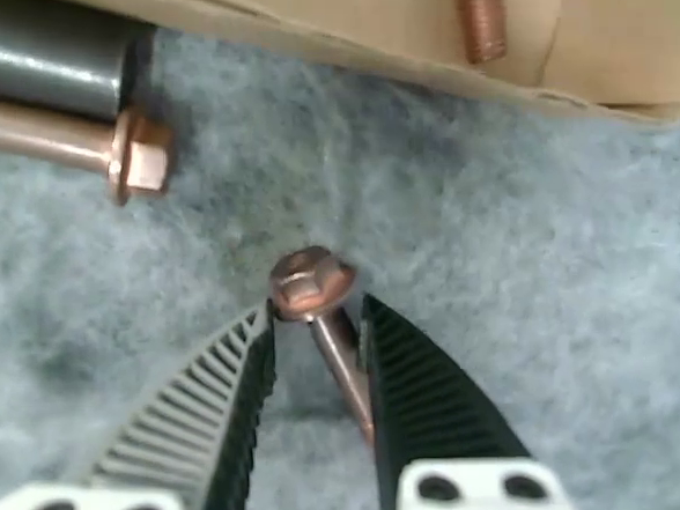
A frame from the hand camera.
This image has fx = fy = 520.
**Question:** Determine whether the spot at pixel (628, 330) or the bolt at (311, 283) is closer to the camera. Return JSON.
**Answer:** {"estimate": "bolt at (311, 283)"}

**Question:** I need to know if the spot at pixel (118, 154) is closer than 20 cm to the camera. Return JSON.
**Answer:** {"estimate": true}

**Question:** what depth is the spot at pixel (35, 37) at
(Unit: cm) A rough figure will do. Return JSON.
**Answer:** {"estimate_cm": 10}

